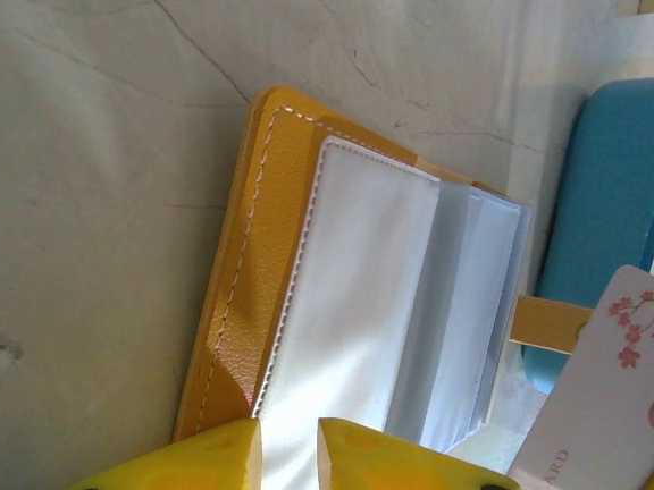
Which way would a fan aimed from the wallet @ 362,289 at the blossom-printed card @ 584,462 push the air, left or right as seen by the camera? Return JSON.
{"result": "right"}
If the blossom-printed card @ 584,462 tows the wallet @ 362,289 behind it, which way is the pair heading in the image, left or right? Return JSON.
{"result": "right"}
